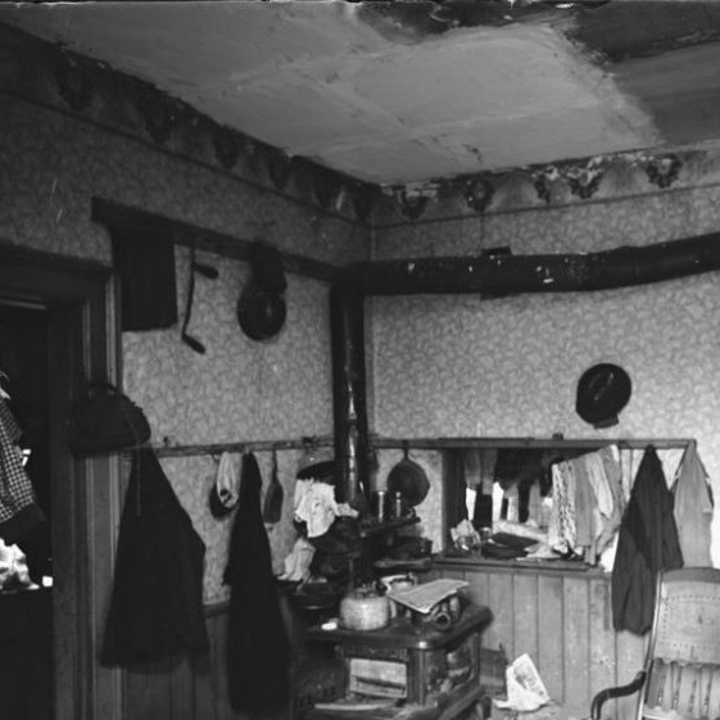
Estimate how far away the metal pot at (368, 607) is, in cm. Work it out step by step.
Endpoints: (339, 610), (391, 610)
Real size ≈ 28.4 cm
Size in the image = 391 − 339 = 52 px
Focal length ≈ 950 px
Distance = focal length × real size ÷ size in the image = 950 × 28.4 ÷ 52 = 518.8 cm
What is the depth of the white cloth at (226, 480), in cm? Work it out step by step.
Endpoints: (230, 452), (223, 509)
Real size ≈ 29.4 cm
Size in the image = √((230 − 223)² + (509 − 452)²) = 57 px
Distance = focal length × real size ÷ size in the image = 950 × 29.4 ÷ 57 = 490.0 cm
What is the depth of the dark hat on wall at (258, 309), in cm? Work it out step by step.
Endpoints: (257, 285), (257, 342)
Real size ≈ 30.4 cm
Size in the image = 342 − 285 = 57 px
Distance = focal length × real size ÷ size in the image = 950 × 30.4 ÷ 57 = 506.7 cm
